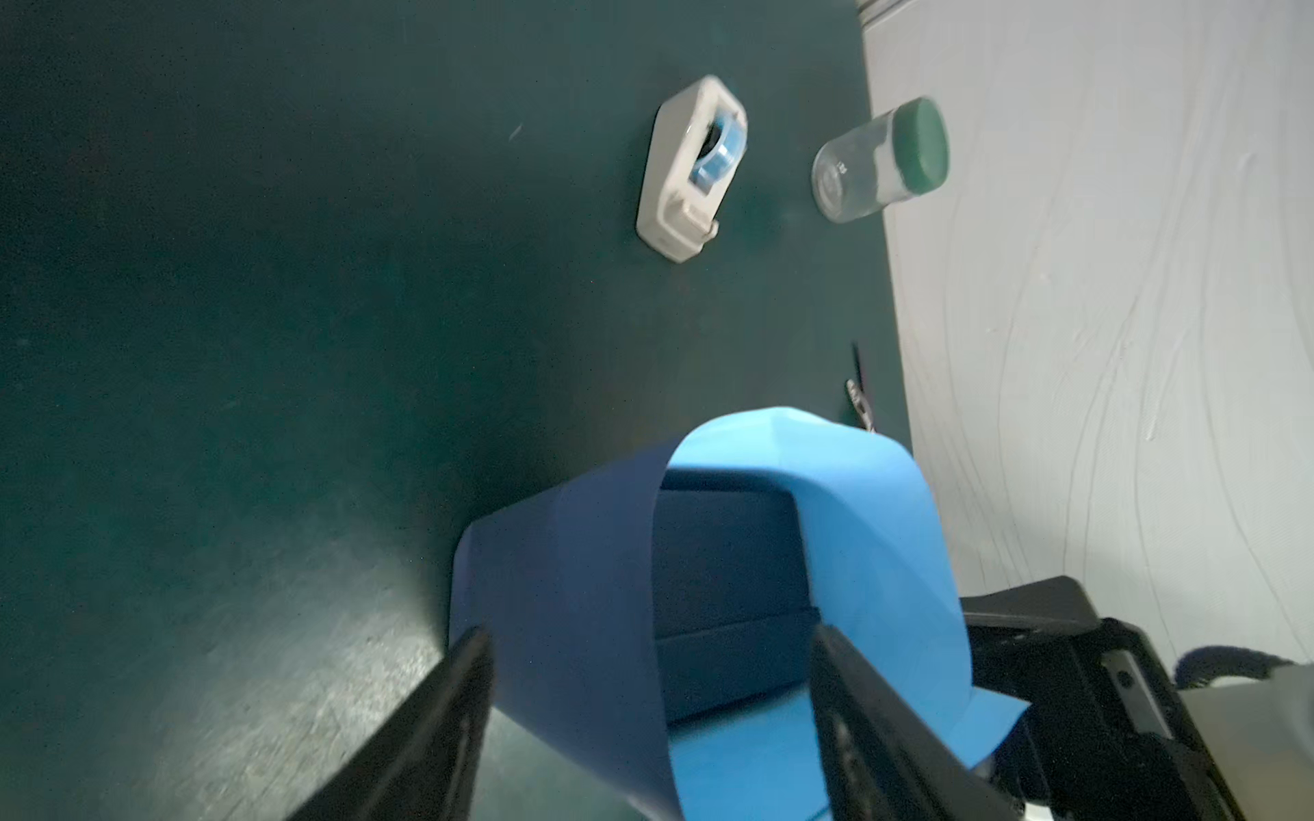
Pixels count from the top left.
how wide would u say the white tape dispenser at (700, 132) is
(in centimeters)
6.6cm

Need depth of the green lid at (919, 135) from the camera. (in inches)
16.8in

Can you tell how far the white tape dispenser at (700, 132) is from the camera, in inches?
13.3in

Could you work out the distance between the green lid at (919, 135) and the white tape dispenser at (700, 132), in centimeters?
23.5cm

